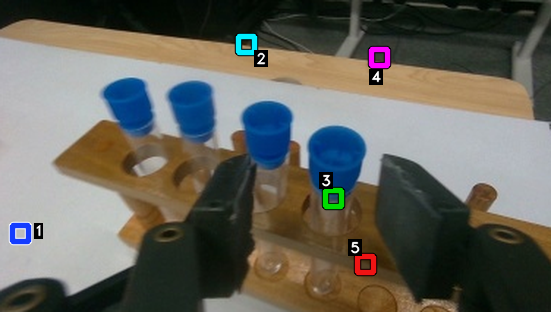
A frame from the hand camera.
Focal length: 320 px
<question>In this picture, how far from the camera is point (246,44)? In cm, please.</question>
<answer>176.3 cm</answer>
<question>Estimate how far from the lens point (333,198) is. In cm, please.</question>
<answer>8.3 cm</answer>
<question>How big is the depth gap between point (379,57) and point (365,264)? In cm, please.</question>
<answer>141.5 cm</answer>
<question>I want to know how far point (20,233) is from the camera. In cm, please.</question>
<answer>23.5 cm</answer>
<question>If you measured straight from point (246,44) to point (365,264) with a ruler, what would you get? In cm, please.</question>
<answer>178.6 cm</answer>
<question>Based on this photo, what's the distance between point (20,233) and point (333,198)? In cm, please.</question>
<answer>25.7 cm</answer>
